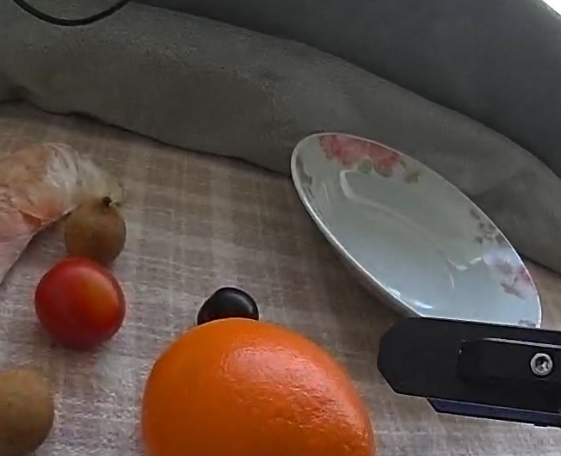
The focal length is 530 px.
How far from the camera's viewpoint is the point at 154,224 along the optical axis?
25.2 cm

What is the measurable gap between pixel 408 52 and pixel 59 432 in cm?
33.1

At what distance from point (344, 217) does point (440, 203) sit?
94mm

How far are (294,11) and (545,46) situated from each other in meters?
0.20

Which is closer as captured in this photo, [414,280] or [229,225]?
[229,225]

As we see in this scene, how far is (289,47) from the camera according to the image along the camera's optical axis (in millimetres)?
329

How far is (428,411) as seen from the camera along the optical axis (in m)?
0.24

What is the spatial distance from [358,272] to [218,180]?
0.364ft

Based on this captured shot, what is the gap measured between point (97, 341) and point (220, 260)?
0.09m

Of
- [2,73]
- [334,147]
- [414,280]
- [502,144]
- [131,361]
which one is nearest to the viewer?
[131,361]

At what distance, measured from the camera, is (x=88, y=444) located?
15.2cm

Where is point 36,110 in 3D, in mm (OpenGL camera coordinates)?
(-141, 76, -287)

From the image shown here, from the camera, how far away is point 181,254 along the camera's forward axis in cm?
24.5

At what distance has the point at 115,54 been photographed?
27.2 centimetres

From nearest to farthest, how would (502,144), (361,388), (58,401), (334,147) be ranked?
(58,401) → (361,388) → (334,147) → (502,144)

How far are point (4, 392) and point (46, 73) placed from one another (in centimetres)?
19.4

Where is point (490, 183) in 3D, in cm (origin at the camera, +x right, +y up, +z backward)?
(16.6, 4.1, -40.1)

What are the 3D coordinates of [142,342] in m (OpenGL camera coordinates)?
(-0.053, -0.043, -0.195)

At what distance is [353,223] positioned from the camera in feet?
1.05

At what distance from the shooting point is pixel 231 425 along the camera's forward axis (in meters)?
0.12

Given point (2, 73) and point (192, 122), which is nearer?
point (2, 73)

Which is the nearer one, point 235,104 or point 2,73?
point 2,73

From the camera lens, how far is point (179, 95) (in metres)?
0.30
